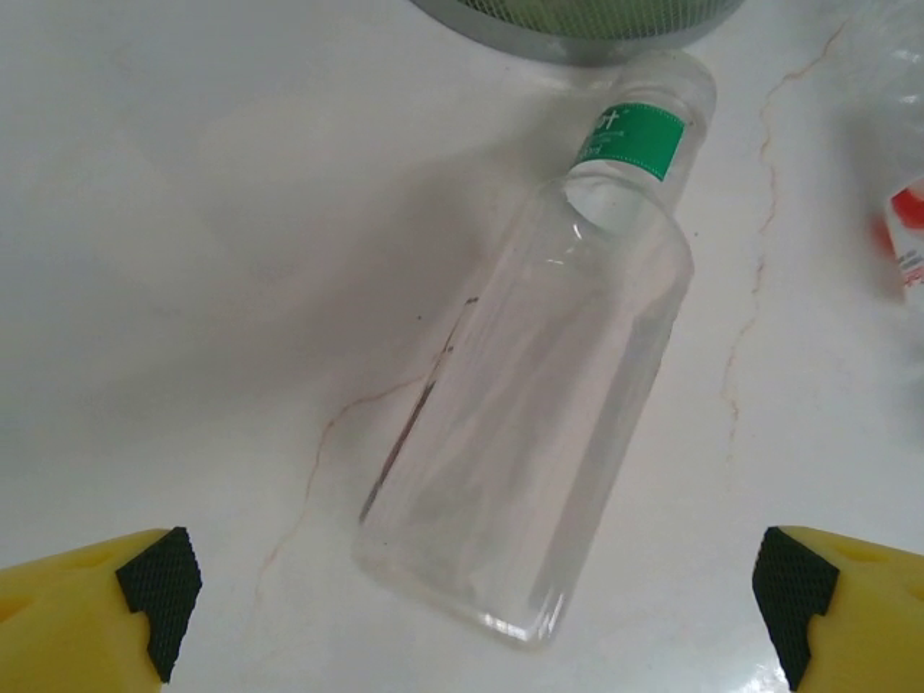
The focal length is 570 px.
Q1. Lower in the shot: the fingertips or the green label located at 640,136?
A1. The fingertips are lower in the shot.

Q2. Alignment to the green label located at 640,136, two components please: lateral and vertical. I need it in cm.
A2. 5.7 cm right and 5.3 cm up.

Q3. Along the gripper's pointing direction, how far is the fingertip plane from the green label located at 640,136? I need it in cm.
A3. Estimated 13.4 cm.

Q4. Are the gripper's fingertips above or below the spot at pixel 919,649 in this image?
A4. In the image, the gripper's fingertips are above the spot at pixel 919,649.

